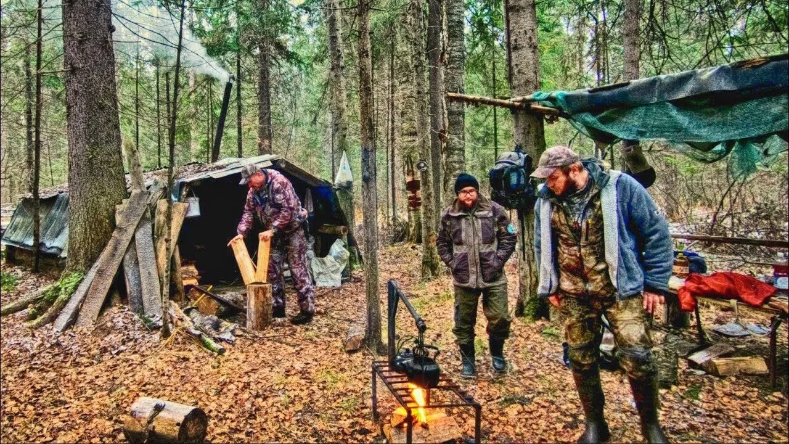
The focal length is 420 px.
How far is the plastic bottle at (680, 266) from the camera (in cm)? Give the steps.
Edge pixels: (681, 252), (681, 277)
Physical span ≈ 37.4 cm
Apparent span = 277 - 252 = 25 px
Depth = focal length × physical span / apparent span = 420 × 37.4 / 25 = 628.3 cm
